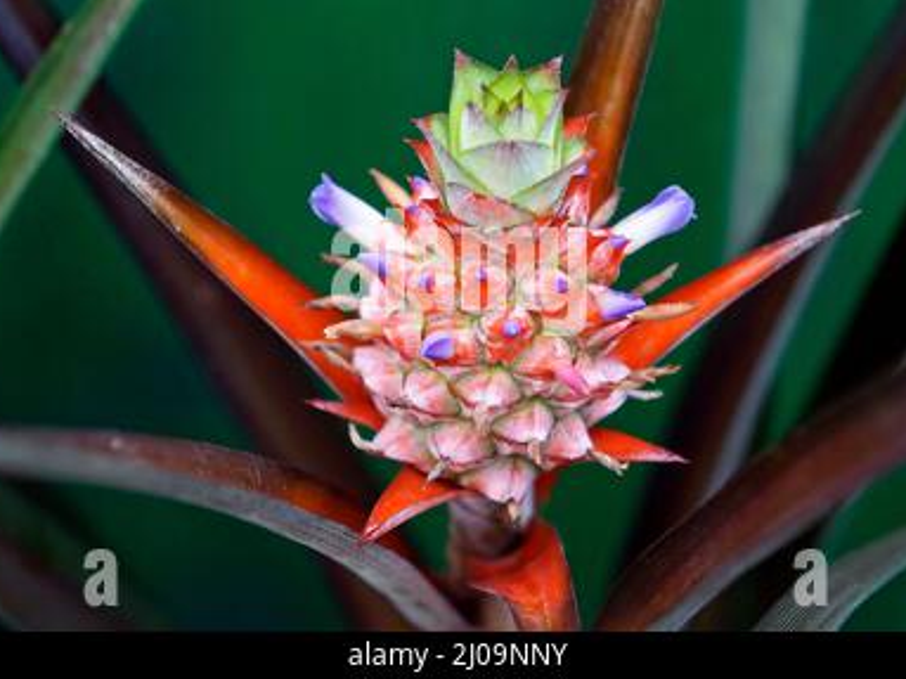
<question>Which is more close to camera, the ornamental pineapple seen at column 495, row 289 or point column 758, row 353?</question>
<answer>the ornamental pineapple seen at column 495, row 289</answer>
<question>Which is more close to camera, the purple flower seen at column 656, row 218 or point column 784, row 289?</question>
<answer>the purple flower seen at column 656, row 218</answer>
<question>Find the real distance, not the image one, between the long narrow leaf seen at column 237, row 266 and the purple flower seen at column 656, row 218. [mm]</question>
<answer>approx. 77 mm</answer>
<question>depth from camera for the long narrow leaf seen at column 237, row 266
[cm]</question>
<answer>approx. 37.2 cm</answer>
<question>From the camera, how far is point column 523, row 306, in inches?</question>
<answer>approx. 14.1 in</answer>
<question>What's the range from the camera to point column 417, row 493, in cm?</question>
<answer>approx. 37.4 cm</answer>
